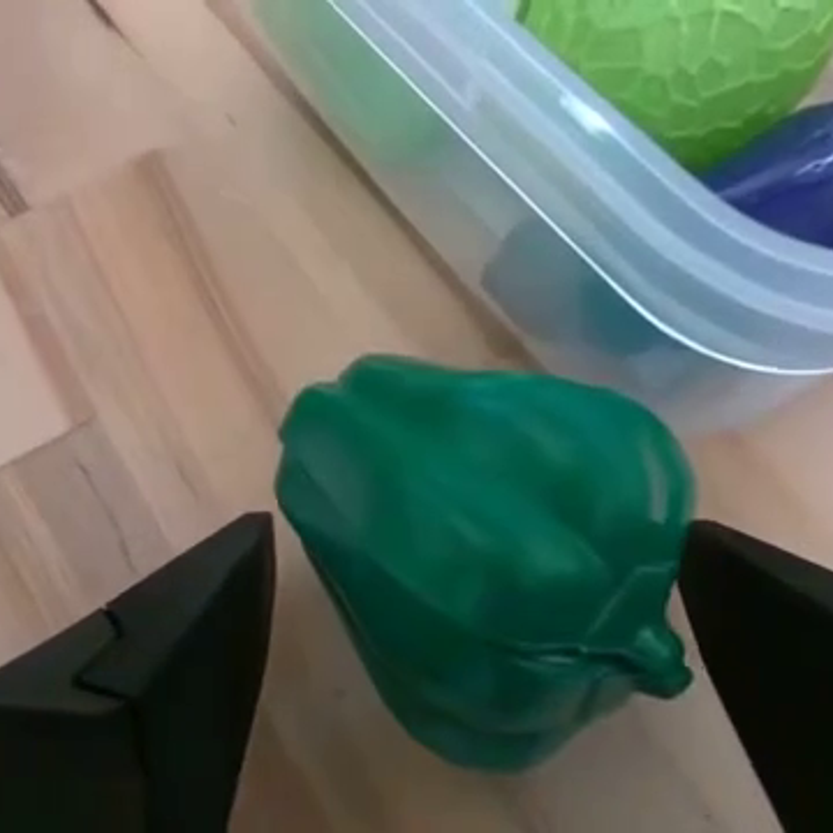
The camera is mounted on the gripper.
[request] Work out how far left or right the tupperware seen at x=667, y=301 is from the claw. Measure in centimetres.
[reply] right by 1.5 centimeters
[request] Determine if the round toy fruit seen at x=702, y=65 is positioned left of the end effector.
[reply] no
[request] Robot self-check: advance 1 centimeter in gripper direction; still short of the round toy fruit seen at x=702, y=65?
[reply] yes
